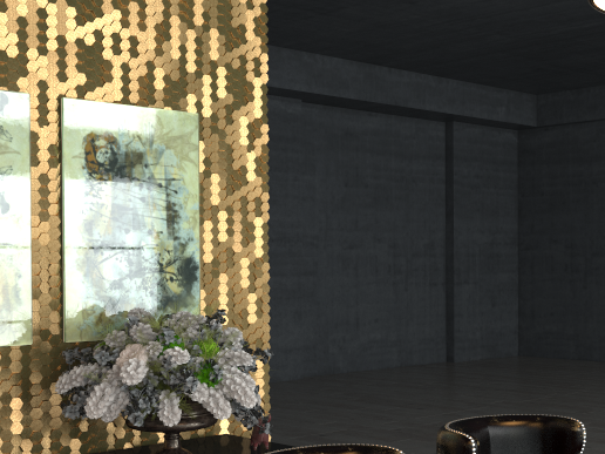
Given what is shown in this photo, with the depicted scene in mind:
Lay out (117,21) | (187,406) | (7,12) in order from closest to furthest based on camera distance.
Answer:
1. (187,406)
2. (7,12)
3. (117,21)

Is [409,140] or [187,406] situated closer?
[187,406]

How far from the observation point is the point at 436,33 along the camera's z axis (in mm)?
12528

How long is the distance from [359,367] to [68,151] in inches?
427

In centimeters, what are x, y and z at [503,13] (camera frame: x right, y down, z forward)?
(223, -236, 1149)

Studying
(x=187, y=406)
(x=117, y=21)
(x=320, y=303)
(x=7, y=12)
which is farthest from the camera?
(x=320, y=303)

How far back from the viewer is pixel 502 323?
17.0 metres

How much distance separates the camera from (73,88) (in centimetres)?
477

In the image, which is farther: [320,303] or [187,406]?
[320,303]

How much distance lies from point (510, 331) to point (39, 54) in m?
13.6

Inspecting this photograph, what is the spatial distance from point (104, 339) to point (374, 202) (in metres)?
11.2

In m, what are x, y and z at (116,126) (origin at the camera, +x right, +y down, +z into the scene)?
(-0.84, -0.45, 4.86)

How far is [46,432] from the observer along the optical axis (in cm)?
461

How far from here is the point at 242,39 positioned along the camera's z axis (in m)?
5.37

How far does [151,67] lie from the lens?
503cm

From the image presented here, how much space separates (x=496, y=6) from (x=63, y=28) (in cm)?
732

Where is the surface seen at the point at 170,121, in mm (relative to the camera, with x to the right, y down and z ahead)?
(-620, -498, 5047)

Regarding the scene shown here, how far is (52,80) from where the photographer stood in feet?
15.4

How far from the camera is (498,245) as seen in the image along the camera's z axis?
55.9ft

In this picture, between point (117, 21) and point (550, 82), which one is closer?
point (117, 21)

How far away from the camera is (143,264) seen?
4.92 m

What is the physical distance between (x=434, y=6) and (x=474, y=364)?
6643 millimetres

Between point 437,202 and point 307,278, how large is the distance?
2.96m
